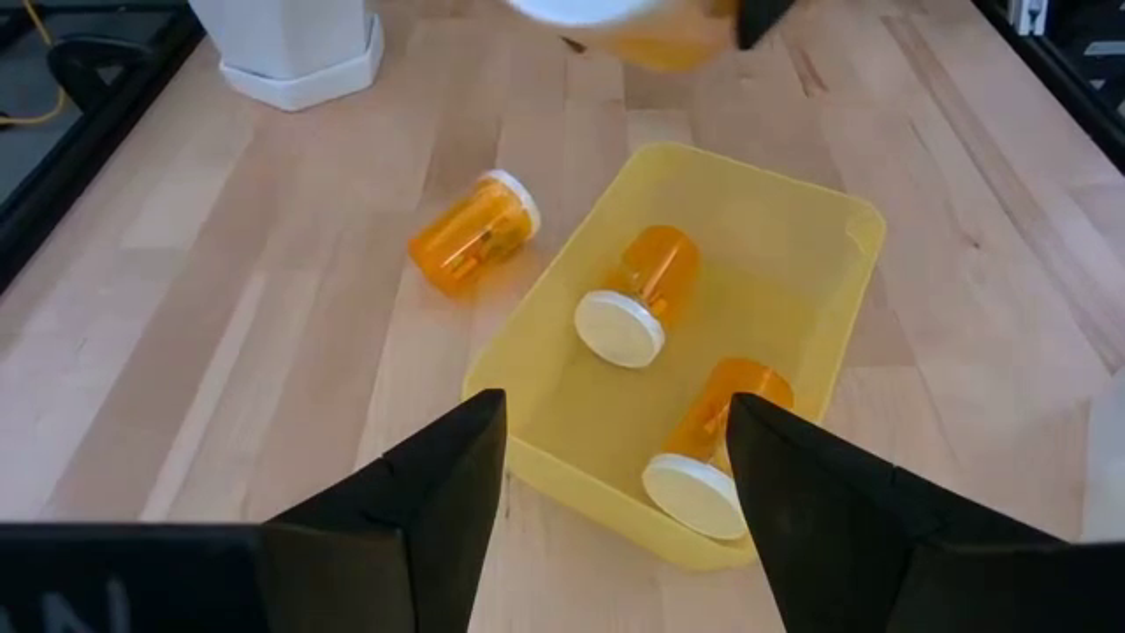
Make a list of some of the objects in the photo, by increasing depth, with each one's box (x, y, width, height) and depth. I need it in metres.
- yellow plastic tray: [464, 144, 422, 426], 0.314 m
- white plastic container: [190, 0, 193, 111], 0.417 m

